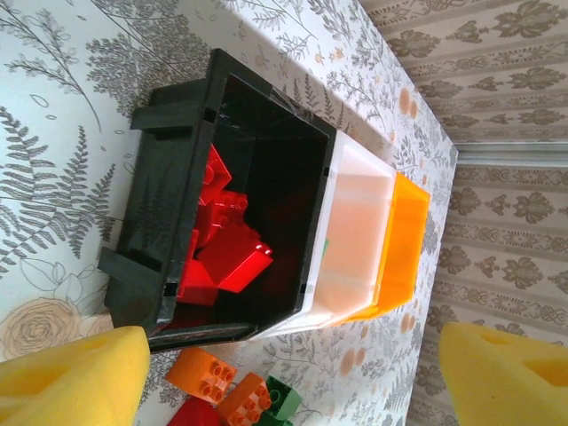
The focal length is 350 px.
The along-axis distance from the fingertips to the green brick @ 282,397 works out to 0.161 m.
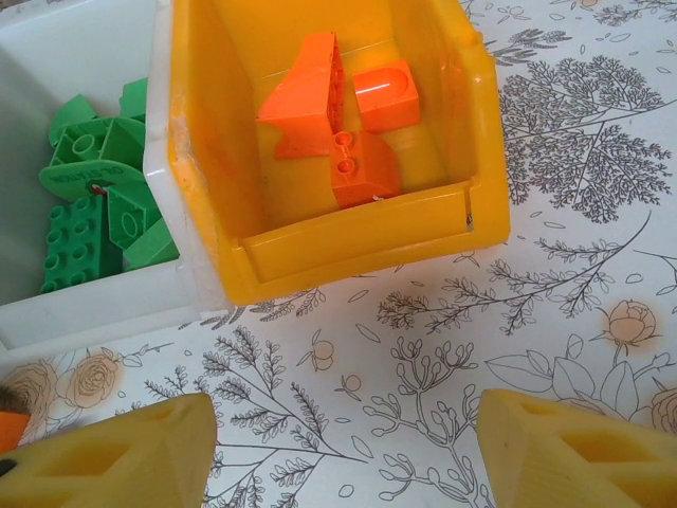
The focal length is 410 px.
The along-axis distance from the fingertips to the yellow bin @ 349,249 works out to 0.082 m.
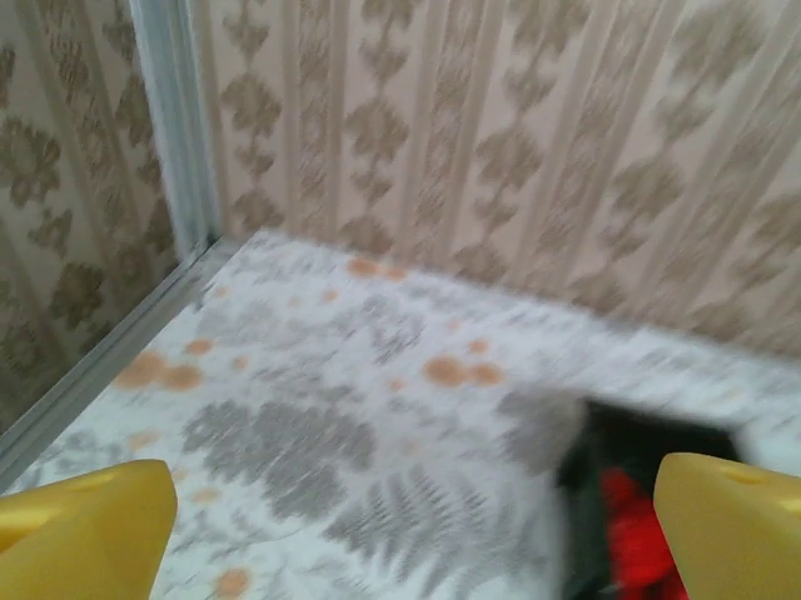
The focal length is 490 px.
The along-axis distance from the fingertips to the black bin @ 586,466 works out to 0.188 m.
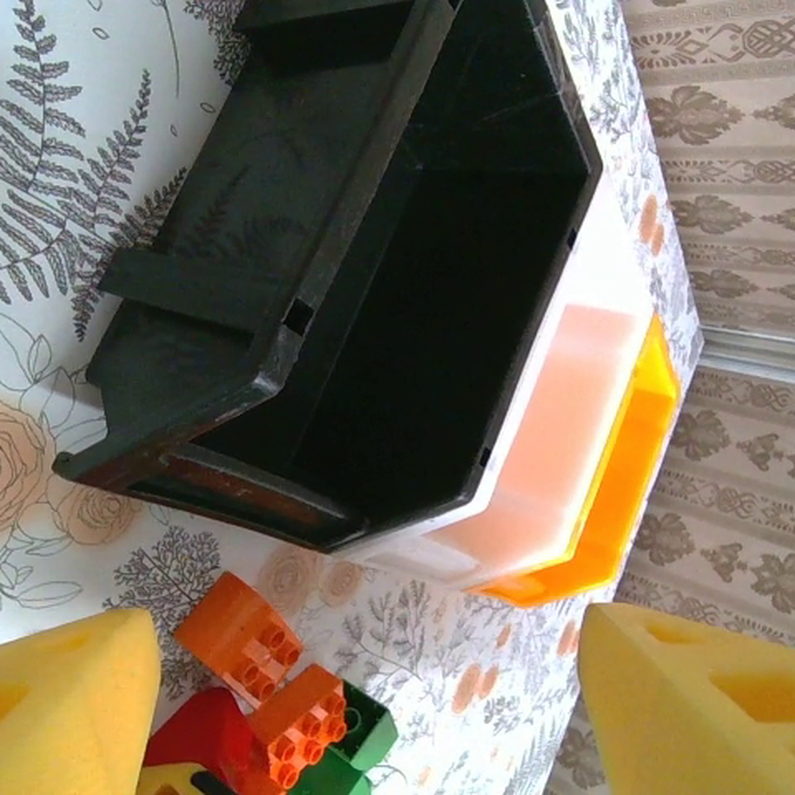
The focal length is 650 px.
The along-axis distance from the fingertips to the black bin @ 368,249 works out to 0.202 m.
